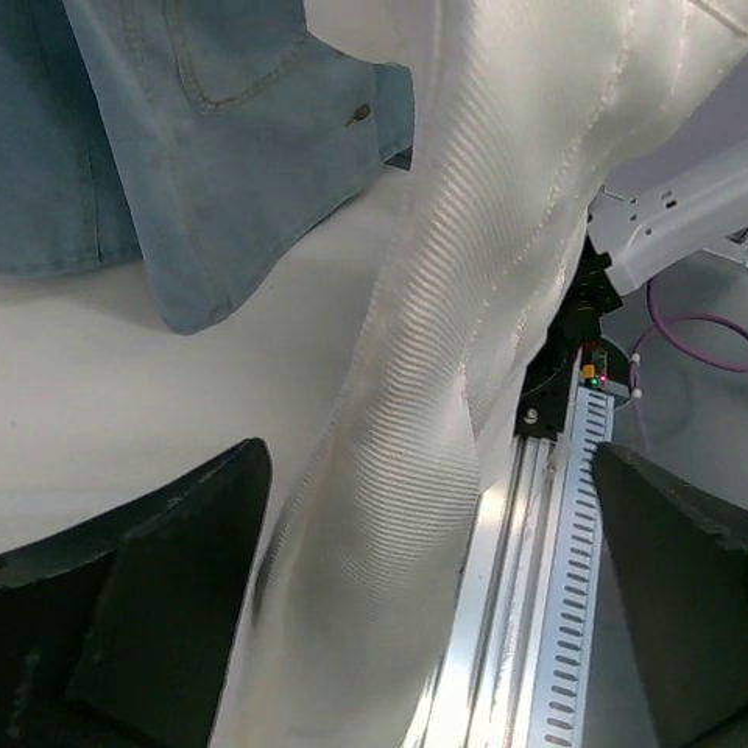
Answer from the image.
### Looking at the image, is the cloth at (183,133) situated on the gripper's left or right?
left

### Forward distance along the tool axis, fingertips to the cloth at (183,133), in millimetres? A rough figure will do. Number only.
336

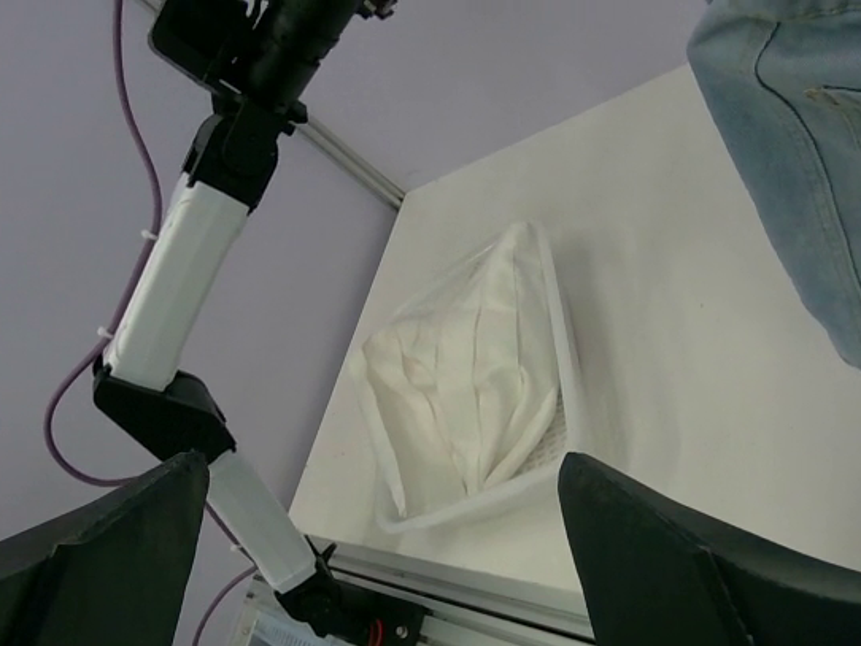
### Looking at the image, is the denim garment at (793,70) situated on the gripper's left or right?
right

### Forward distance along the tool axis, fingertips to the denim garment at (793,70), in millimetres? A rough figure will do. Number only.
236

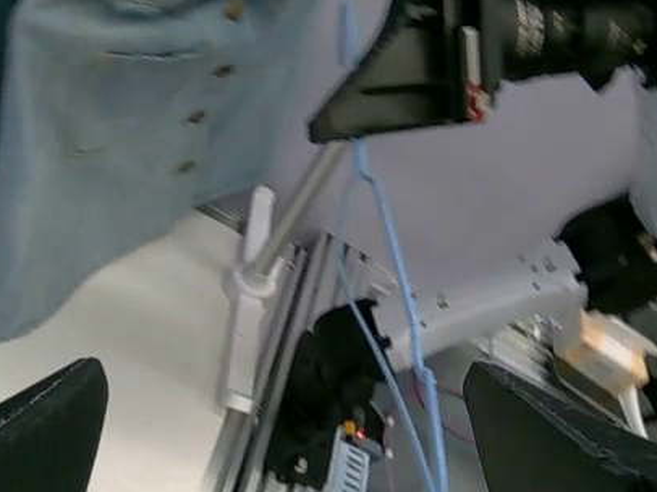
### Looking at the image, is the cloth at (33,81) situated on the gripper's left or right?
left

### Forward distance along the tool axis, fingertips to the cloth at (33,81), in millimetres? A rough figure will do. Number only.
288

